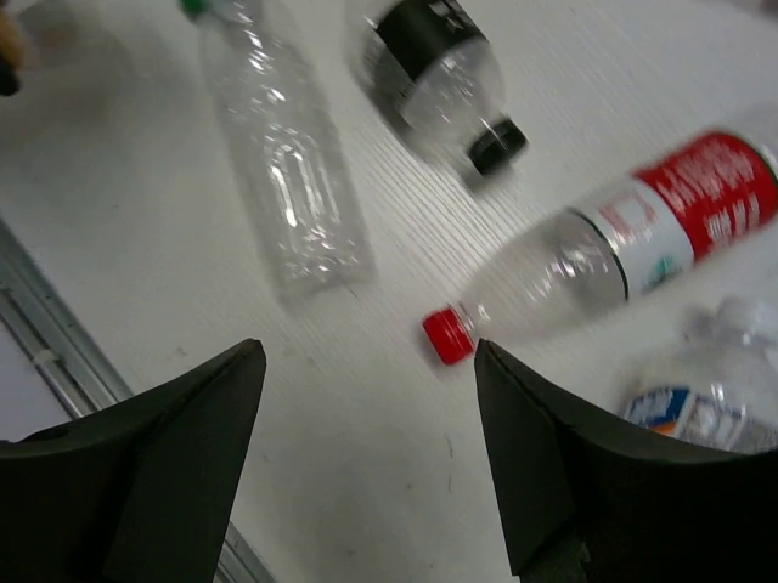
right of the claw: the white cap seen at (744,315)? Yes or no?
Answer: Yes
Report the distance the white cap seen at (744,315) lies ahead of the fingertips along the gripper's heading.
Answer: Something like 7.1cm.
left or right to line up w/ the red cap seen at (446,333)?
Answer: The red cap seen at (446,333)? right.
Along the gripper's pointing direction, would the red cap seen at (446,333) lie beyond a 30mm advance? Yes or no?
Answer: Yes
